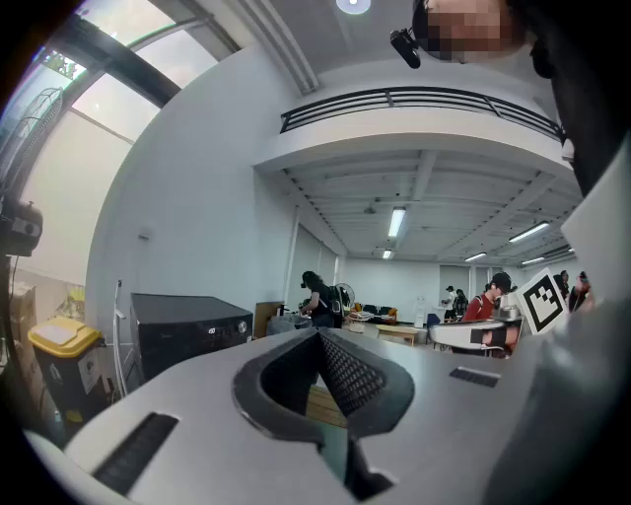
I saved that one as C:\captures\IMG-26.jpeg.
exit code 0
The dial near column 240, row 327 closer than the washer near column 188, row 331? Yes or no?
No
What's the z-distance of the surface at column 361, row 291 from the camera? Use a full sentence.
The distance from the camera to the surface at column 361, row 291 comes out to 6.05 m.
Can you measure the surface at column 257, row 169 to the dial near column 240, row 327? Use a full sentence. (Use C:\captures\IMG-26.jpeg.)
The vector from the surface at column 257, row 169 to the dial near column 240, row 327 has a length of 1.81 m.
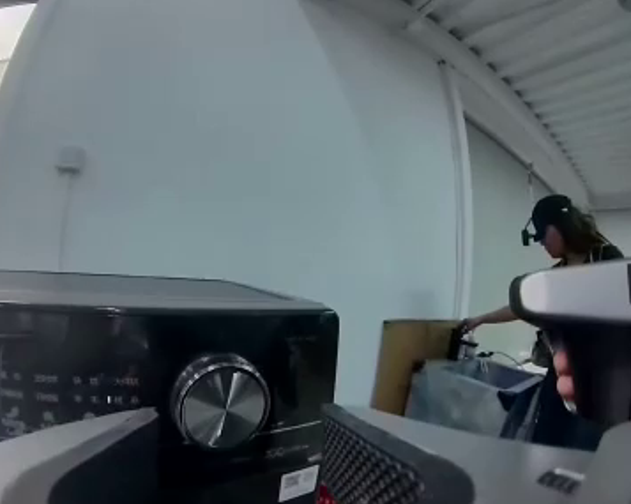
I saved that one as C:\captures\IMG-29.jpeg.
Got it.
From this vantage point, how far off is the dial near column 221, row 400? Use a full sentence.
Along the camera's viewing axis, the dial near column 221, row 400 is 0.15 m out.
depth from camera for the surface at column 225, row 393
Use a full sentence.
Along the camera's viewing axis, the surface at column 225, row 393 is 0.15 m out.
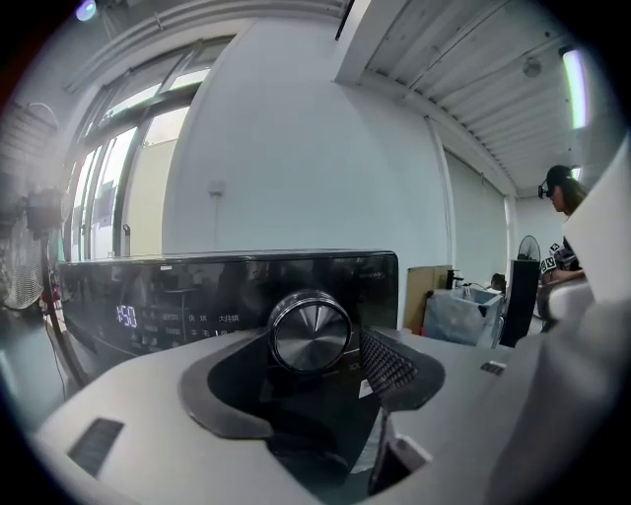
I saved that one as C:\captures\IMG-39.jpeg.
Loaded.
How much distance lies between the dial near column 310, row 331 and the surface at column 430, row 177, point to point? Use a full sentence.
As the crow flies, the dial near column 310, row 331 to the surface at column 430, row 177 is 1.71 m.
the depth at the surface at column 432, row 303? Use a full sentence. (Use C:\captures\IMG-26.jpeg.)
The surface at column 432, row 303 has a depth from the camera of 4.86 m.
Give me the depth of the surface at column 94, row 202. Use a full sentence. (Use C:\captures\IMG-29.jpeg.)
The estimated depth of the surface at column 94, row 202 from the camera is 0.67 m.
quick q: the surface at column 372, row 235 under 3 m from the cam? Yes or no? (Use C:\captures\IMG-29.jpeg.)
Yes
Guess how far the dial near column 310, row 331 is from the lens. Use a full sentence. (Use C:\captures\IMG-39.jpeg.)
The picture puts the dial near column 310, row 331 at a depth of 0.09 m.
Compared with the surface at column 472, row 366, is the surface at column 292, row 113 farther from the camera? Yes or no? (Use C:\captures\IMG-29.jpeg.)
No
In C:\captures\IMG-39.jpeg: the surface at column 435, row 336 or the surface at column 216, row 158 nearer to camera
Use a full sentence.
Of the surface at column 435, row 336 and the surface at column 216, row 158, the camera is closer to the surface at column 216, row 158.
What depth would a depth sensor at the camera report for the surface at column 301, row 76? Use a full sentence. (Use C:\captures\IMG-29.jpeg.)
The camera is separated from the surface at column 301, row 76 by 1.11 m.
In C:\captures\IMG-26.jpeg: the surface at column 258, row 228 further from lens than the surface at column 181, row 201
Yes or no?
Yes
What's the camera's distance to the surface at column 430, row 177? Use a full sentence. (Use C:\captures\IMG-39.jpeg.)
The surface at column 430, row 177 sits 1.12 m from the camera.
